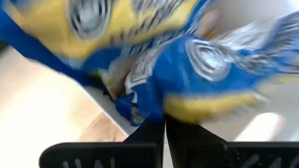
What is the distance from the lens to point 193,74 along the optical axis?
0.076m

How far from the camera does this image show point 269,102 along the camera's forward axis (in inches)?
7.77

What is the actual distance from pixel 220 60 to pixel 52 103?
14.8 cm

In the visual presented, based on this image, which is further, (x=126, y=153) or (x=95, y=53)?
(x=95, y=53)

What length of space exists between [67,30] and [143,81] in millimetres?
43

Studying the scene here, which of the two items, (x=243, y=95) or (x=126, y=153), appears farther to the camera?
(x=243, y=95)

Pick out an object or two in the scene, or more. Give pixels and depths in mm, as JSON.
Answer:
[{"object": "blue packet", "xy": [205, 79], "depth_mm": 77}]

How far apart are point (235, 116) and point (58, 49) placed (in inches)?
7.81

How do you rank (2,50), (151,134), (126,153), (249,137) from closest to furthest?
1. (126,153)
2. (151,134)
3. (2,50)
4. (249,137)

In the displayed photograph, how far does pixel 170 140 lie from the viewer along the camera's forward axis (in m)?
0.085

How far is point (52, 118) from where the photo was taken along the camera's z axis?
14.3 centimetres

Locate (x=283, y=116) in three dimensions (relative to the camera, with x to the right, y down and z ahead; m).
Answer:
(0.182, 0.043, 0.205)

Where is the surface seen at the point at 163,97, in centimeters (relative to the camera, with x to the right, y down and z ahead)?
(0.7, 0.6, 8.2)

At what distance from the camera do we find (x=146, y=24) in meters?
0.076

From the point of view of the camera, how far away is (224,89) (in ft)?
0.251

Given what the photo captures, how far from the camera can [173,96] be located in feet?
0.255

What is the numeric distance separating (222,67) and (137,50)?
47 mm

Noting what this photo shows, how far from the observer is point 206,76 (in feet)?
0.253
